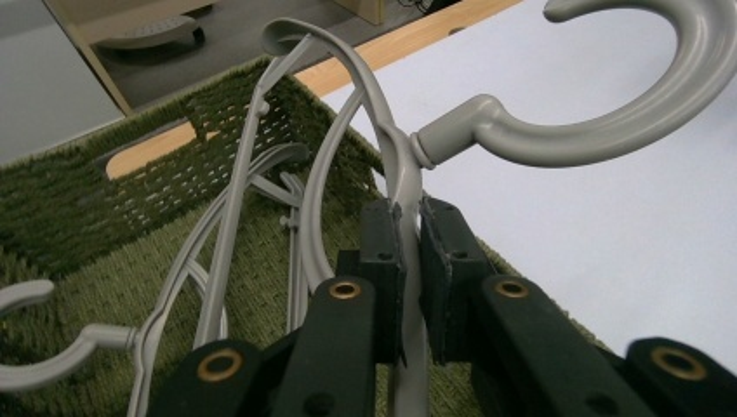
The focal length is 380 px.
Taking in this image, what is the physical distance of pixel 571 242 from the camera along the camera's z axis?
0.343 m

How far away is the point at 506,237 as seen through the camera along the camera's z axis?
34.8 centimetres

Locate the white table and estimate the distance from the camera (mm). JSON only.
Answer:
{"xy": [610, 261], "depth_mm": 329}

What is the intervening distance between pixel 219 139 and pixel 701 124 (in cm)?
53.1

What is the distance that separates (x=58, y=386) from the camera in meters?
0.254

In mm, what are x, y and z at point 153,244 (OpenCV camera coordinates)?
(-198, 33, 346)

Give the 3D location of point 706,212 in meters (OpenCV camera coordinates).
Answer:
(0.322, 0.004, 0.357)

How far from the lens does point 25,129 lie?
3.660 ft

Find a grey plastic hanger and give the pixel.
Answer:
(400, 174)

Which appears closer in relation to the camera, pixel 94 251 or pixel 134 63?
pixel 94 251

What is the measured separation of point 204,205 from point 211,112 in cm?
9.5

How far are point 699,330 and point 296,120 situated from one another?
0.378 metres

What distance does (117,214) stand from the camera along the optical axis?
1.074ft

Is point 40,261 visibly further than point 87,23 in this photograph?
No

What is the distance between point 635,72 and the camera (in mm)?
499

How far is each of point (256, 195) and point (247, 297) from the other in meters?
0.108

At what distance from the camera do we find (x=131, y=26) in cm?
118.7

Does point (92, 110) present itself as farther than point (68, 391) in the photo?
Yes

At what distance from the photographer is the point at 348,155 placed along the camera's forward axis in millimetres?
291
